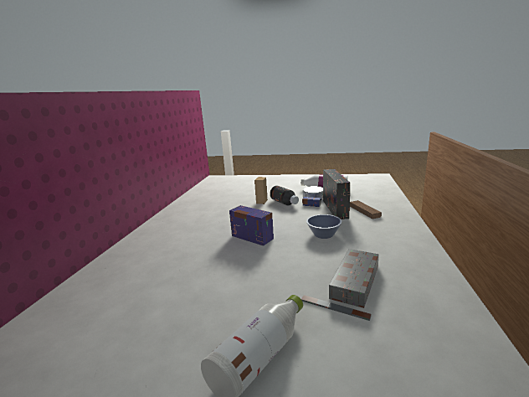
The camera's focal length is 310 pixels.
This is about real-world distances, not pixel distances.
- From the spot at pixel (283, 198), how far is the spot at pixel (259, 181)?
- 0.109 meters
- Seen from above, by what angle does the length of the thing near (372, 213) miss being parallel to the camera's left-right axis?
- 72°
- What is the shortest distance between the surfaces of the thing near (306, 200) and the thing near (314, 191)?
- 0.027 meters
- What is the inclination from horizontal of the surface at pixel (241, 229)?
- 90°
